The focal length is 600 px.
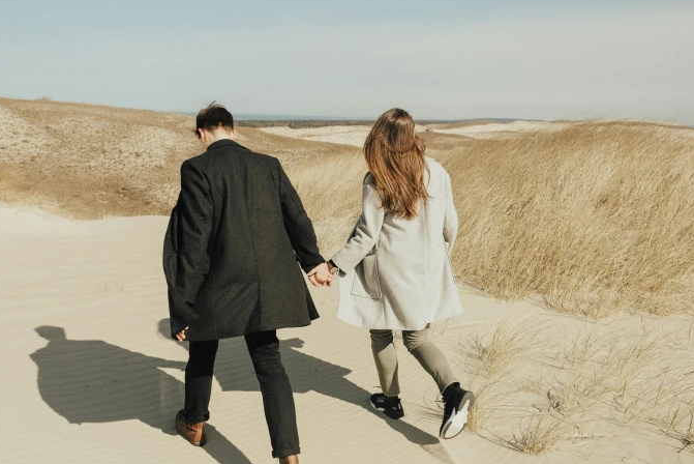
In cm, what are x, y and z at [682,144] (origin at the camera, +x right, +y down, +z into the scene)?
(511, -134, 928)

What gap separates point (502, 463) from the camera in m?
3.47

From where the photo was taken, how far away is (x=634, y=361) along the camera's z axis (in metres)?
4.61

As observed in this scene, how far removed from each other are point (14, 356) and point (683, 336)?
5.47 meters

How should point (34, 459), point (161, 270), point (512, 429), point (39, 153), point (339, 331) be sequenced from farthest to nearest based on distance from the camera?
point (39, 153) > point (161, 270) > point (339, 331) > point (512, 429) > point (34, 459)

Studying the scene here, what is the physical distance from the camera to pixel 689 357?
4.86 m

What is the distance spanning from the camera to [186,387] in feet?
10.9

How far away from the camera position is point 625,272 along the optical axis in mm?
6261

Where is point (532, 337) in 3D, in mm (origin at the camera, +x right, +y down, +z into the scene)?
(1585, 898, 5208)

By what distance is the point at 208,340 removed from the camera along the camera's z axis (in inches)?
117

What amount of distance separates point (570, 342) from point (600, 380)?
0.94 m

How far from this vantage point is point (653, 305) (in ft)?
19.2

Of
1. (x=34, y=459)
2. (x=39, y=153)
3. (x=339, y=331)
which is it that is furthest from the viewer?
(x=39, y=153)

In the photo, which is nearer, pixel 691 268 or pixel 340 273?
pixel 340 273

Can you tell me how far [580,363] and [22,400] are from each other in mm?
3960

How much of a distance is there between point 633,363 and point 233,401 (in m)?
2.99

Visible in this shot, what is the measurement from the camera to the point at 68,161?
663 inches

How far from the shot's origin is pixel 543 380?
14.8 ft

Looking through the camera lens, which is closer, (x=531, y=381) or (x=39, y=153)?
(x=531, y=381)

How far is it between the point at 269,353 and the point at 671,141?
342 inches

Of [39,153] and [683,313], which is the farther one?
[39,153]

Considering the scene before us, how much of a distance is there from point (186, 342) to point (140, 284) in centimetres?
167

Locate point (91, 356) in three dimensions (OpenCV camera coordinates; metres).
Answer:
(-1.98, 0.97, 4.62)
